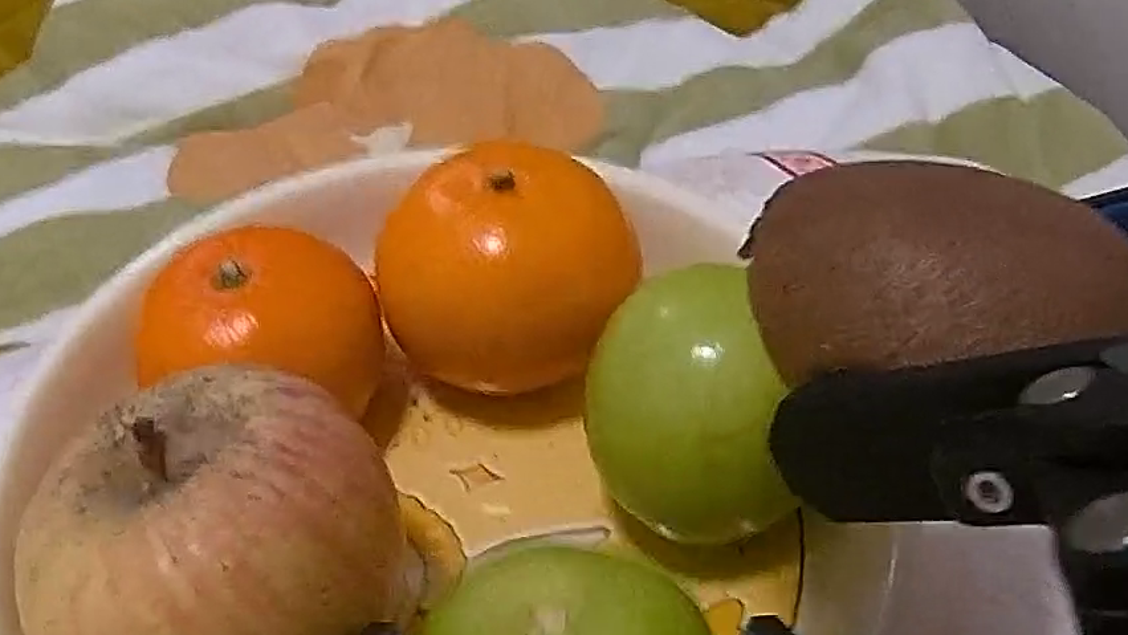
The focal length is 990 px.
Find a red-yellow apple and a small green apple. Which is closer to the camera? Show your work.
Red-yellow apple: pixel (203, 541), depth ~ 14.4 cm
Small green apple: pixel (680, 408), depth ~ 18.6 cm
Compare the depths: 14.4 < 18.6
Closer to the camera: red-yellow apple
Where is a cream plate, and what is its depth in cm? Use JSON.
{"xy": [859, 574], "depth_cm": 18.5}
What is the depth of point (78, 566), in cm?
14.3
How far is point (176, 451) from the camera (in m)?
0.155
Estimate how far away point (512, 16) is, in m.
0.665
